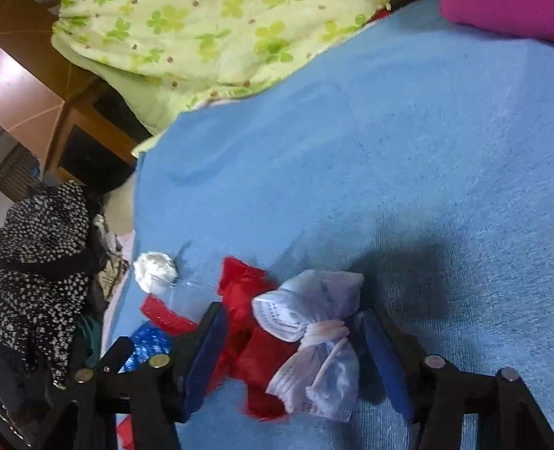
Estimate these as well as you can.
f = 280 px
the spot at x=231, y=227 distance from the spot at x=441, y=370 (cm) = 25.3
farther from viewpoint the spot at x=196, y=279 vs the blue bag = spot at x=196, y=279
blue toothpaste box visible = no
